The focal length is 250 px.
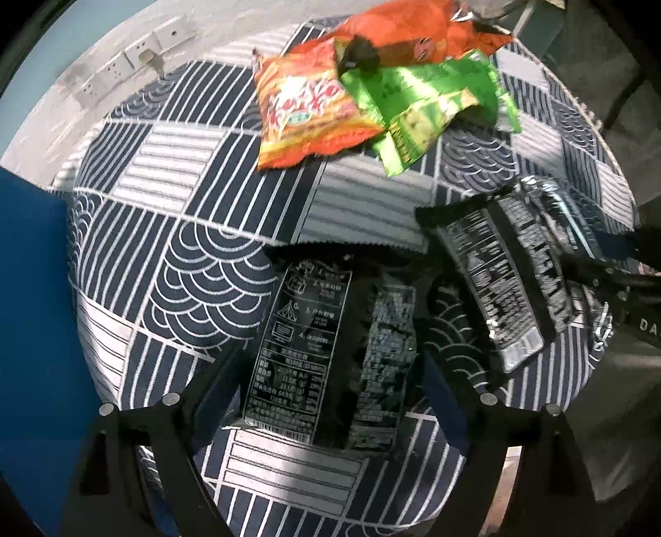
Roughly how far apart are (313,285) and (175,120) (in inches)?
6.88

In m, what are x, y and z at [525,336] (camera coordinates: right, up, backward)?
(0.108, -0.032, -0.106)

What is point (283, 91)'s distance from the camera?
0.361 ft

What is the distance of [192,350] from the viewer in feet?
0.396

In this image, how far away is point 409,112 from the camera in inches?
4.91

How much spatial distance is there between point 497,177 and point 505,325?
0.121 meters

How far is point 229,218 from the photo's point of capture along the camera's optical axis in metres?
0.140

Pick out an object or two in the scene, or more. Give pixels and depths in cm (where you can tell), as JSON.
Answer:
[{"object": "blue panel", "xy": [37, 330]}, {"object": "black snack packet", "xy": [326, 351], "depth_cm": 10.3}, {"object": "green packet", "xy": [429, 108], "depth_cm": 11.8}, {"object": "orange packet", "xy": [310, 111], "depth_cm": 11.7}, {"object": "larger orange bag", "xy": [417, 32]}, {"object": "patterned tablecloth", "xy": [165, 231], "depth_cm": 13.2}]

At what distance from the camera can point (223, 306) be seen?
0.424 ft

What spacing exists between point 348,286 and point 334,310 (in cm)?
1.3

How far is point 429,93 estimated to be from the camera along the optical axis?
0.372ft

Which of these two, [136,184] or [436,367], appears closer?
[436,367]

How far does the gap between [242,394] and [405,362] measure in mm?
73

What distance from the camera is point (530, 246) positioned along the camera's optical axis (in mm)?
113

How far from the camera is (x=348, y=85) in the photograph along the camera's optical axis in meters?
0.138

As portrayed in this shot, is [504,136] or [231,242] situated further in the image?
[504,136]

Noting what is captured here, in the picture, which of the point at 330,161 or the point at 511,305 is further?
the point at 330,161

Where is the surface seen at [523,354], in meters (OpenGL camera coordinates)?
(0.107, -0.042, -0.104)
